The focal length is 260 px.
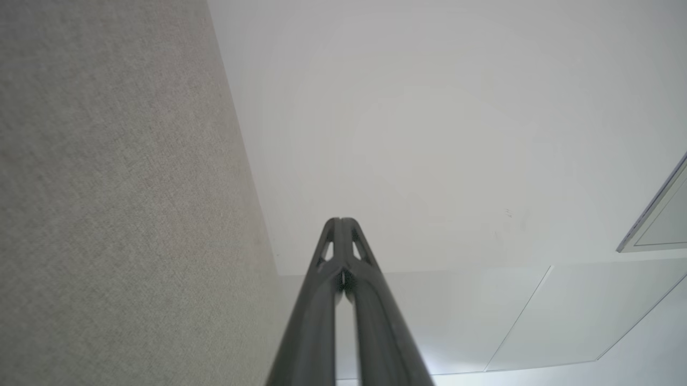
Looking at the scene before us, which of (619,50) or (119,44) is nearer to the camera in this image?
(119,44)

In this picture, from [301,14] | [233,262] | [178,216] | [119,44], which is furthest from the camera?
[301,14]

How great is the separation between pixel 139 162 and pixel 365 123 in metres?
0.428

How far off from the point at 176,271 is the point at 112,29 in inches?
7.60

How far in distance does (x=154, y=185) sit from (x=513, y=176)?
66.4 cm

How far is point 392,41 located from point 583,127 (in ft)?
1.401

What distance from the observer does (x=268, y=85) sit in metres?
0.518

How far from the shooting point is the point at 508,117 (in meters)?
0.521

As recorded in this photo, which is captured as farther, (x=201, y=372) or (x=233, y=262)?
(x=233, y=262)

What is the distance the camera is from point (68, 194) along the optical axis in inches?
5.58

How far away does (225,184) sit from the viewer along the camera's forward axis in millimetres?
341

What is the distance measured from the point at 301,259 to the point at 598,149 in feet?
2.546

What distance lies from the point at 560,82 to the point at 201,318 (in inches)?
26.59

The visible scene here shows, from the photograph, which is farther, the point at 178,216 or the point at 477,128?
the point at 477,128

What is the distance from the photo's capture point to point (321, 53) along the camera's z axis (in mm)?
487

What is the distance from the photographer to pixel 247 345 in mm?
387

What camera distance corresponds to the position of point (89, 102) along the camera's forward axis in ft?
0.511

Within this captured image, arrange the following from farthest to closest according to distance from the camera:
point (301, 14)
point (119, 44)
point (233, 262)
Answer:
point (301, 14), point (233, 262), point (119, 44)

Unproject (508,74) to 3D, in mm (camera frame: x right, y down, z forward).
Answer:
(307, -201, 477)

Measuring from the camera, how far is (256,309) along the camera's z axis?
43.4cm

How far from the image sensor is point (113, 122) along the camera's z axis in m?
0.173

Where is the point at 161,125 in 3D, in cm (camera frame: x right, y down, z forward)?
(-15.2, -5.0, 22.0)

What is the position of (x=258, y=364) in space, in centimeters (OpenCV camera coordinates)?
(-13.7, 30.2, 43.1)
